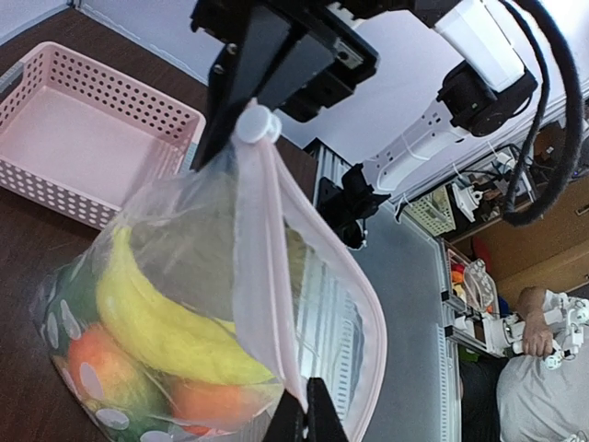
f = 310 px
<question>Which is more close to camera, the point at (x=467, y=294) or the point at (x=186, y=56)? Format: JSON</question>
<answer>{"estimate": "point at (x=186, y=56)"}</answer>
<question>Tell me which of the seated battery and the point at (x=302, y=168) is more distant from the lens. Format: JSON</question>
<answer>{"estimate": null}</answer>
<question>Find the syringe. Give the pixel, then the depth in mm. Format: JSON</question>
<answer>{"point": null, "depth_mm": null}</answer>
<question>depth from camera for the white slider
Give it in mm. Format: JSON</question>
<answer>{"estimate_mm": 111}</answer>
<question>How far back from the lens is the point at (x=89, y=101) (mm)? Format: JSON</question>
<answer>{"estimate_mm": 381}</answer>
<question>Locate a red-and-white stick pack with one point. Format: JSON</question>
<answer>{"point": null}</answer>
